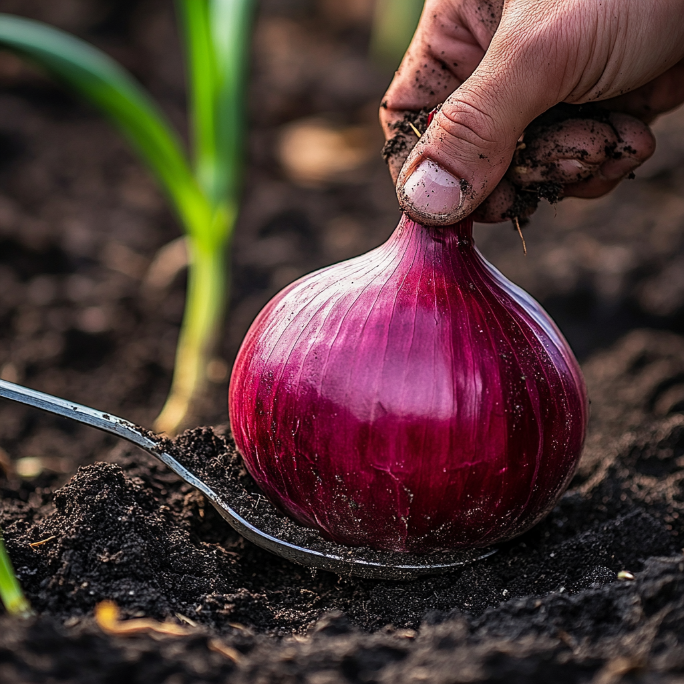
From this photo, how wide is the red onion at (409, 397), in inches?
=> 3.3 in.
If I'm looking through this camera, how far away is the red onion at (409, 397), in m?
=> 0.264 m.
